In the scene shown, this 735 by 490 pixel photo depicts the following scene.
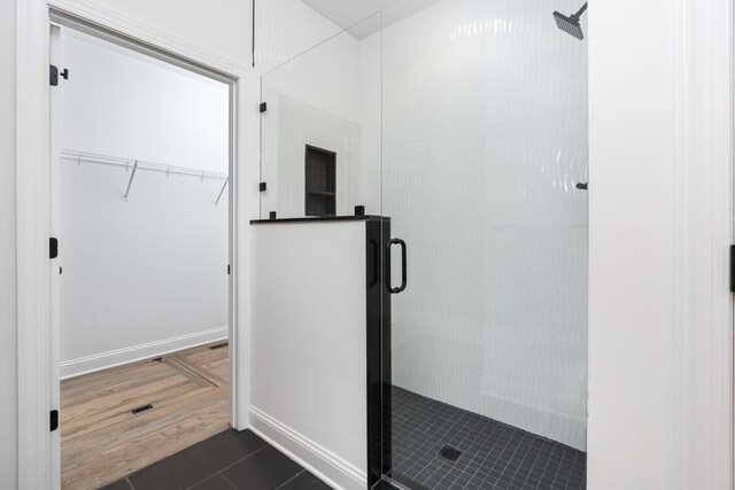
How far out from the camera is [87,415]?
2.09m

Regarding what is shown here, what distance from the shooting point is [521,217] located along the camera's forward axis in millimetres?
1293

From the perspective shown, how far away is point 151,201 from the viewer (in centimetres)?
309

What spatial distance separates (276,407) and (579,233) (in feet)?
5.63

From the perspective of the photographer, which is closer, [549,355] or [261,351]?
[549,355]

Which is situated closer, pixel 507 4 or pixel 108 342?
pixel 507 4

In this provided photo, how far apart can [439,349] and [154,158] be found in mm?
3079

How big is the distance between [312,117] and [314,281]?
0.94m

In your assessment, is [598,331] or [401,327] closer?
[598,331]

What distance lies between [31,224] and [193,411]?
1.45 metres

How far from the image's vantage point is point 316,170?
73.6 inches

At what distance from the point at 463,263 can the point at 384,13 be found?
1239mm

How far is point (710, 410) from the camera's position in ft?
2.29

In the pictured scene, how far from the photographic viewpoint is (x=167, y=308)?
3.16m

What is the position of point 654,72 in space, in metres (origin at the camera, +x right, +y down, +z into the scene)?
(0.64, -0.38, 0.74)

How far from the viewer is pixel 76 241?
2.65m

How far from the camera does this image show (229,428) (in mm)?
1994

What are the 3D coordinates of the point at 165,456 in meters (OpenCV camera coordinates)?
(-1.04, 1.09, 1.72)

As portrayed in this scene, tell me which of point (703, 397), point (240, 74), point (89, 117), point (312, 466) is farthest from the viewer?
point (89, 117)

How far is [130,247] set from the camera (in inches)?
116

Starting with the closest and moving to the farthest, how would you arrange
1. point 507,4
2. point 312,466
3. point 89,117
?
point 507,4, point 312,466, point 89,117

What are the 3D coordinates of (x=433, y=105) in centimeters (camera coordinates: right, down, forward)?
(29, -61, 145)

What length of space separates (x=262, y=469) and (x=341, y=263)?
1.10 metres
